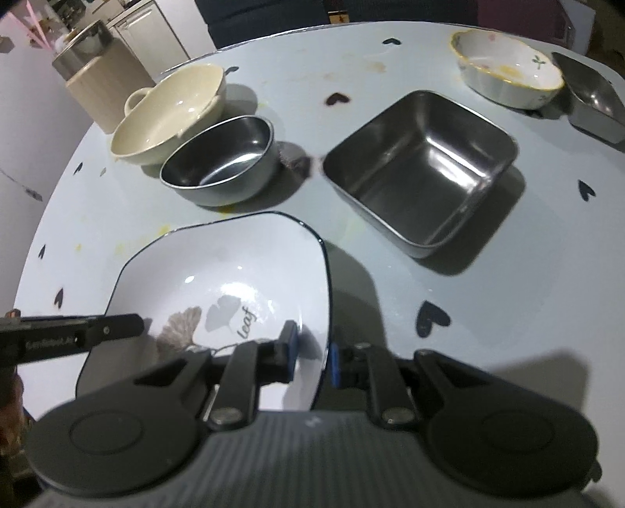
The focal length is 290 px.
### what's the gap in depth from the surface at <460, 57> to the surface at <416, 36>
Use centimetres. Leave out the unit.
9.6

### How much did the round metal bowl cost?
I can't tell the bowl's price from a photo.

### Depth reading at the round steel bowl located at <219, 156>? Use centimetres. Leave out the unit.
27.0

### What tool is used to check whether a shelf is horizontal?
A spirit level

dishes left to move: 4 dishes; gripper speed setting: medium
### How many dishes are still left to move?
4 dishes

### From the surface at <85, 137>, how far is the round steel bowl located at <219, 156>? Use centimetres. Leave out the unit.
50.8

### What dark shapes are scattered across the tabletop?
The tabletop is marked with small dark hearts.

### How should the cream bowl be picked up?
Gently, by its handle or rim

